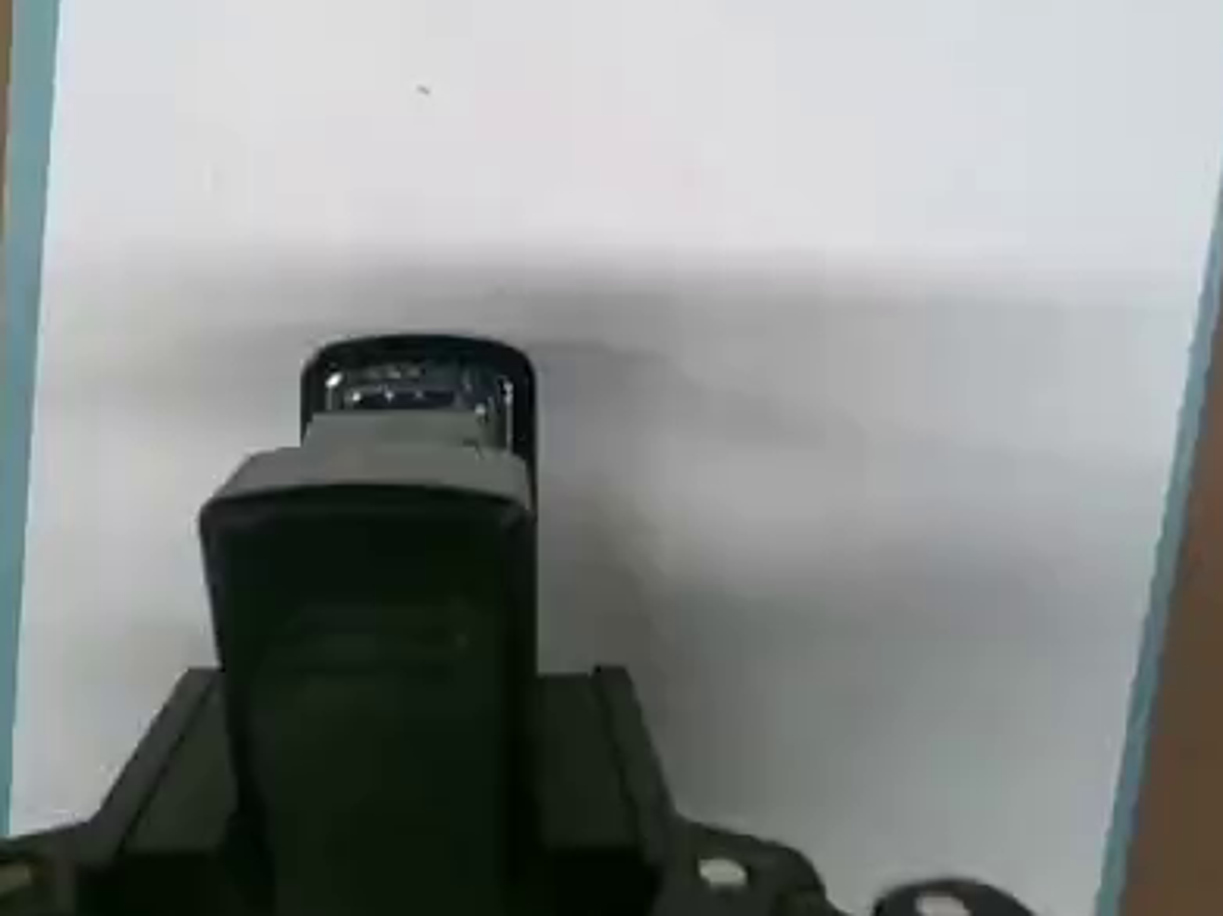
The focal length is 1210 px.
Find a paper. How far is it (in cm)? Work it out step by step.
Pixel: (833, 201)
Edge pixels: (41, 304), (1182, 395)
Size in pixels = sqrt((1182 - 41)**2 + (395 - 304)**2) = 1145 px
True size ~ 21.0 cm
Depth = focal length * true size / size in pixels = 1210 * 21.0 / 1145 = 22.2 cm
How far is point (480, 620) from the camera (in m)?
0.110
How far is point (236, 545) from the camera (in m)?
0.109
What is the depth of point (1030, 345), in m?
0.214
